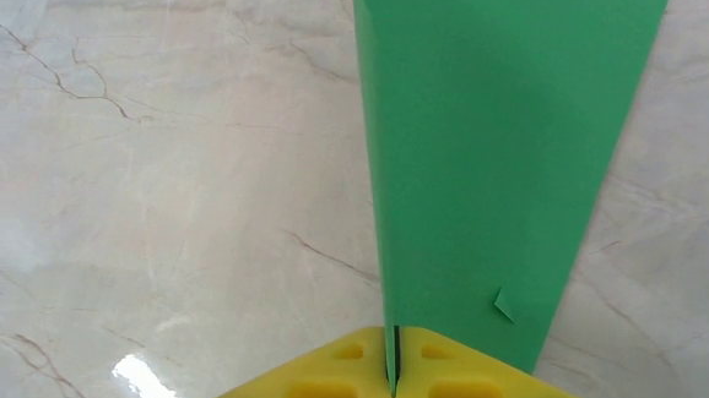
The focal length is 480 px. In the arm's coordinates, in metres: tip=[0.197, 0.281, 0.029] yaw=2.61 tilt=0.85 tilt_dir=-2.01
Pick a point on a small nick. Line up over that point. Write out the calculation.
Small nick: pixel (503, 304)
Where the gripper would land: (404, 357)
Offset right in the picture ≈ 0.023 m
Offset up in the picture ≈ 0.011 m
Picture right, in the arm's axes = (cos(yaw), sin(yaw)) = (cos(2.61), sin(2.61)) = (-0.862, 0.507)
Picture up, in the arm's axes = (-sin(yaw), cos(yaw)) = (-0.507, -0.862)
Move = offset right · picture right + offset up · picture up = 0.023 · (-0.862, 0.507) + 0.011 · (-0.507, -0.862) = (-0.025, 0.002) m
Goal = tip + move = (0.197, 0.281) + (-0.025, 0.002) = (0.172, 0.283) m
Distance to move = √((-0.025)² + 0.002²) = 0.025 m
Lined up before moving (within 0.02 m)? 0.025 ≥ 0.02, so no
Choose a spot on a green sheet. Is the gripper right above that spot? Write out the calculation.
Green sheet: pixel (491, 110)
Where the gripper would land: (404, 357)
Offset right in the picture ≈ 0.025 m
Offset up in the picture ≈ 0.061 m
Picture right, in the arm's axes = (cos(yaw), sin(yaw)) = (cos(2.61), sin(2.61)) = (-0.862, 0.507)
Picture up, in the arm's axes = (-sin(yaw), cos(yaw)) = (-0.507, -0.862)
Move = offset right · picture right + offset up · picture up = 0.025 · (-0.862, 0.507) + 0.061 · (-0.507, -0.862) = (-0.052, -0.040) m
Goal = tip + move = (0.197, 0.281) + (-0.052, -0.040) = (0.145, 0.241) m
Distance to move = √((-0.052)² + (-0.040)²) = 0.066 m
Lined up (within 0.02 m)? 0.066 ≥ 0.02, so no
